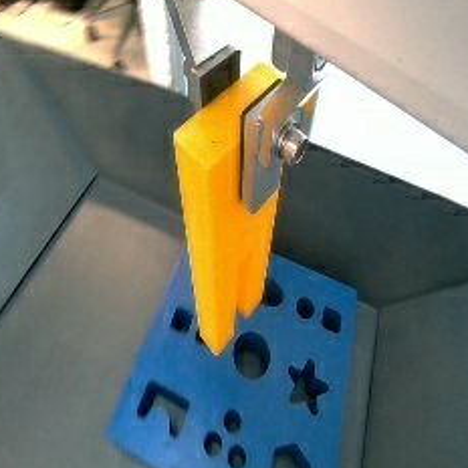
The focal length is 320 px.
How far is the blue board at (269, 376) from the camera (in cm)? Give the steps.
Real size ≈ 23.8 cm
Edges: (135, 361), (346, 386)
Size in the image = √((346 - 135)² + (386 - 361)²) = 212 px
Distance from the camera = focal length × real size / size in the image = 320 × 23.8 / 212 = 35.9 cm
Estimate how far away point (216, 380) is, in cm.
35.1
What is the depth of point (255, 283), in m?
0.22
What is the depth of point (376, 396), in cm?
38.2
